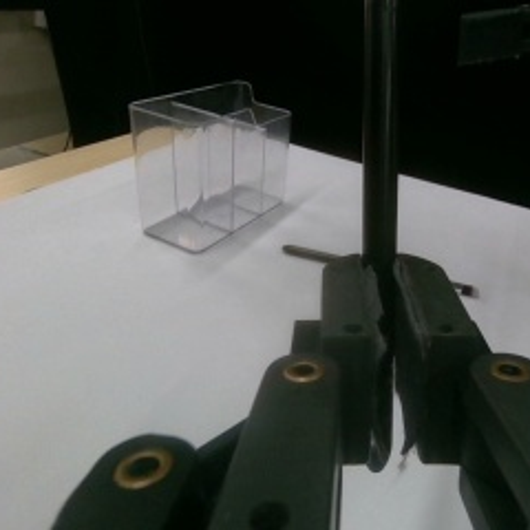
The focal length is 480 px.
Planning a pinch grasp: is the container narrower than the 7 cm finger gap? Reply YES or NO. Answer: NO
